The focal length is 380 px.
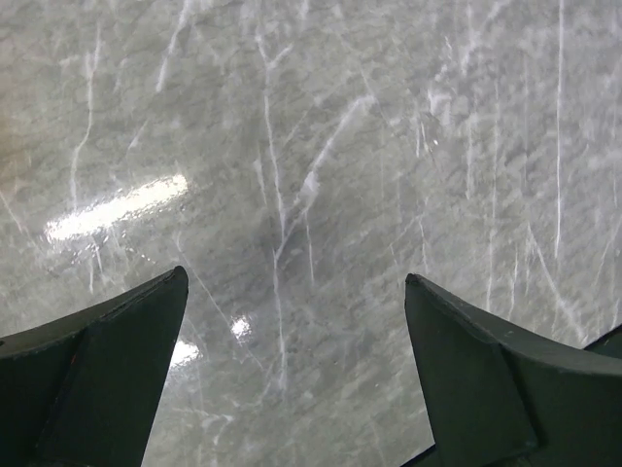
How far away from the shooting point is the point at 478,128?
34.5cm

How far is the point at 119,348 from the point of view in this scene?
98 mm

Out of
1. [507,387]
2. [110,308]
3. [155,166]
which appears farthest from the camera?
[155,166]

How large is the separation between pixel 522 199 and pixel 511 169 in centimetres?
3.1

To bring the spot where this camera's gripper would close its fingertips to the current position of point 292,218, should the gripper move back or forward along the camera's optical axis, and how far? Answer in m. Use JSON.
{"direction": "forward", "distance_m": 0.152}

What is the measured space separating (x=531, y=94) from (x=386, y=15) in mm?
162

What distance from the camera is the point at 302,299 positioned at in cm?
30.7

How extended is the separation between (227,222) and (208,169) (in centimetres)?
4.2

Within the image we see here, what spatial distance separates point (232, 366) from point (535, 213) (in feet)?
1.03

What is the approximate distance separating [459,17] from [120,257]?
34.7 centimetres

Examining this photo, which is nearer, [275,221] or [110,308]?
[110,308]

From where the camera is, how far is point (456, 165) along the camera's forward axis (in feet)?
1.12

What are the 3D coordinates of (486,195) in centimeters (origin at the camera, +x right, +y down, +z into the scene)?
(16.4, -3.8, 35.0)

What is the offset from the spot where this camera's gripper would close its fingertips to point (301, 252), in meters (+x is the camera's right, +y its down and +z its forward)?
(0.000, -0.004, 0.156)

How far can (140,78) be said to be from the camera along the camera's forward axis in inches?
10.55

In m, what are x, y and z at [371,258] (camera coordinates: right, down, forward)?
(0.052, 0.019, 0.322)

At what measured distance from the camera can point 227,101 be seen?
0.935 feet

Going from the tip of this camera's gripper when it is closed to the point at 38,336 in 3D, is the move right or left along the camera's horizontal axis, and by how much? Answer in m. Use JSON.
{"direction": "left", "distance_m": 0.053}

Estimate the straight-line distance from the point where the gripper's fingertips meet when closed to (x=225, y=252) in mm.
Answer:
151

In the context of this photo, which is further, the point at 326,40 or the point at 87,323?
the point at 326,40

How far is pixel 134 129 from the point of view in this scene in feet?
0.88

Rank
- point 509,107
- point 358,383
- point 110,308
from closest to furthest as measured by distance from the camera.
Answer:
point 110,308
point 358,383
point 509,107

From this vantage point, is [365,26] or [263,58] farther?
[365,26]

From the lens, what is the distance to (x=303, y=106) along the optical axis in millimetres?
301

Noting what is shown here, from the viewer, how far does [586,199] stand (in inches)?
15.12

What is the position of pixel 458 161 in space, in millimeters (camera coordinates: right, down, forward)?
(134, -66, 341)

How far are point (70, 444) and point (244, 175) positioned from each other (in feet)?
0.75
